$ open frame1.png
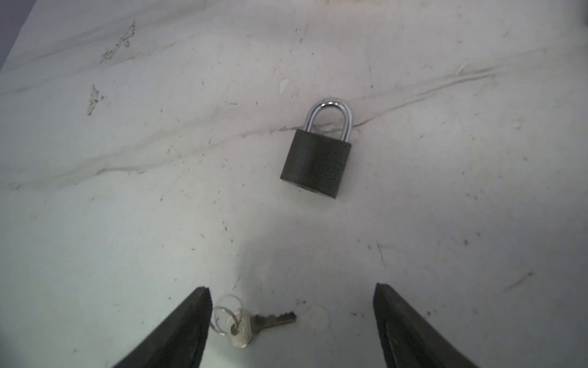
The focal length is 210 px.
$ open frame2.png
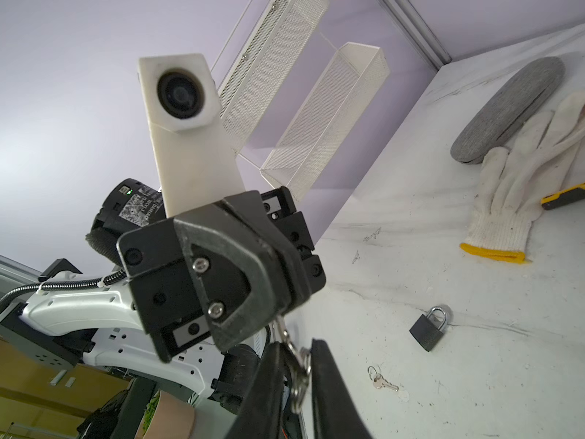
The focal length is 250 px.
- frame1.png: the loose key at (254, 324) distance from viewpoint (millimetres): 112
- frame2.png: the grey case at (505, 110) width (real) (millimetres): 58
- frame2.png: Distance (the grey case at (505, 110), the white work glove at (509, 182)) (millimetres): 107
